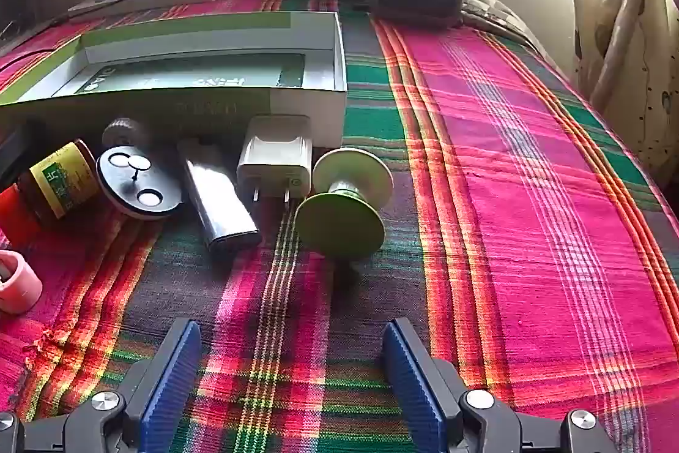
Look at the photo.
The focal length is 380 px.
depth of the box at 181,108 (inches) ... 7.4
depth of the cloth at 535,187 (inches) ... 7.1
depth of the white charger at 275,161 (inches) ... 6.4
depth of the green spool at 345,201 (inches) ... 5.0
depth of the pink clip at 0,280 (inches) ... 4.9
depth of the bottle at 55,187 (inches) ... 5.7
